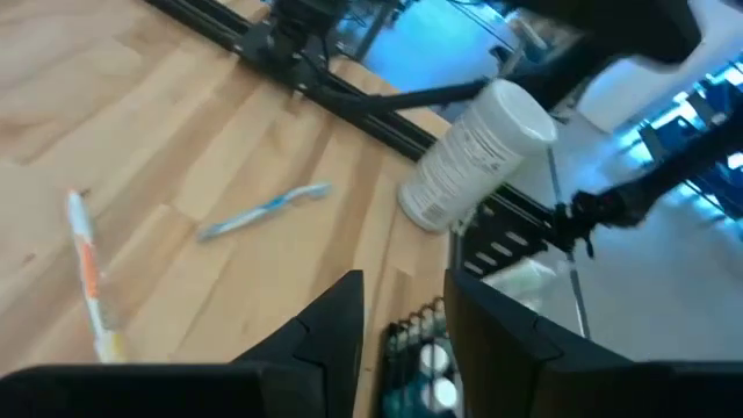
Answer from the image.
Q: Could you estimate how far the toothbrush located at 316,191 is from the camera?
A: The toothbrush located at 316,191 appears at a camera distance of 49.3 cm.
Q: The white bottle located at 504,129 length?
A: A ruler laid along the white bottle located at 504,129 would read about 22.7 cm.
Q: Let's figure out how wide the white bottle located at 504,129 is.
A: The real width of the white bottle located at 504,129 is roughly 9.6 cm.
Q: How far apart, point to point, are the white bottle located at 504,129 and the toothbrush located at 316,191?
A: A straight line from the white bottle located at 504,129 to the toothbrush located at 316,191 would be 24.3 cm long.
